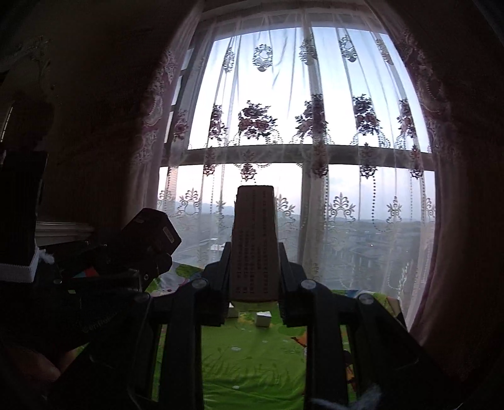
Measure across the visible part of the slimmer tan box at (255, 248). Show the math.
Actual size ≈ 2.3 cm
Edge pixels: (231, 247), (278, 249)
Size in the image = √((278 − 231)² + (249 − 247)²) = 47 px
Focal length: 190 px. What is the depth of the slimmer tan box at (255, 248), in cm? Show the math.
Distance from the camera = focal length × actual size / size in the image = 190 × 2.3 / 47 = 9.3 cm
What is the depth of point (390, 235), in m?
0.579
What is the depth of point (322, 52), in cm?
71.0
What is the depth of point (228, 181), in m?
0.784
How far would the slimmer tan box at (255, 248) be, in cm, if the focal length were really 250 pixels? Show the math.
Distance from the camera = focal length × actual size / size in the image = 250 × 2.3 / 47 = 12.2 cm
